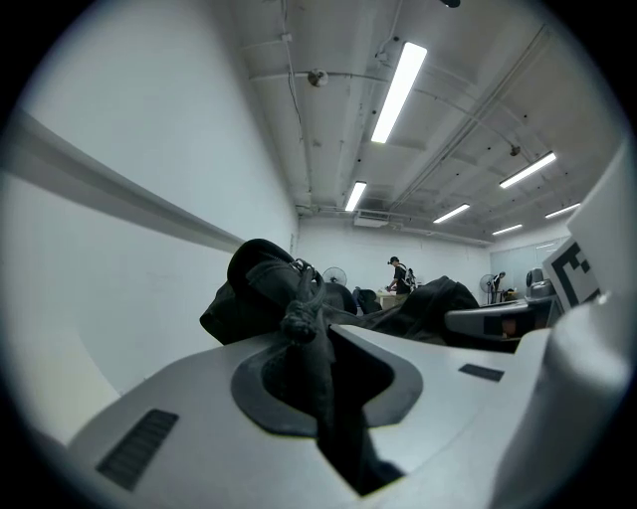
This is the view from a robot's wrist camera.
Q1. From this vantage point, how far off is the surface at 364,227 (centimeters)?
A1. ~459.2 cm

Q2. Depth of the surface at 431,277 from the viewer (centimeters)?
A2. ~427.3 cm

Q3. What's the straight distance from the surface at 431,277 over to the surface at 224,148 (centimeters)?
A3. ~586.9 cm

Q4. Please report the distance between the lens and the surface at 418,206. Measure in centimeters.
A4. ~398.7 cm

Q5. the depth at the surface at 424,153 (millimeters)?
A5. ~2083 mm

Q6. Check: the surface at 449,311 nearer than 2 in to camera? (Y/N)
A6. N

